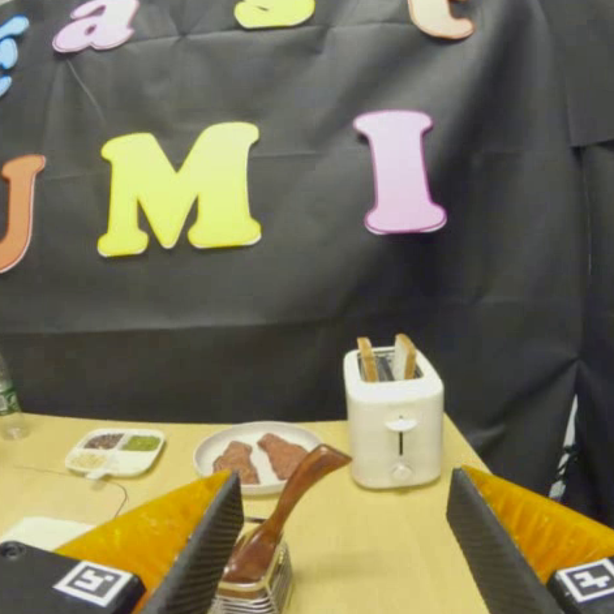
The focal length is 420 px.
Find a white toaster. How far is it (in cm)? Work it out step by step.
Pixel: (391, 408)
Edges: (348, 419), (441, 419)
Apparent size = 441 - 348 = 93 px
True size ≈ 12.0 cm
Distance = focal length * true size / apparent size = 420 * 12.0 / 93 = 54.2 cm
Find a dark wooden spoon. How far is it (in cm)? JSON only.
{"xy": [252, 555], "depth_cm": 30.4}
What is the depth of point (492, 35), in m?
0.785
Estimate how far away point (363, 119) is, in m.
0.812
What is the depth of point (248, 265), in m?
0.829
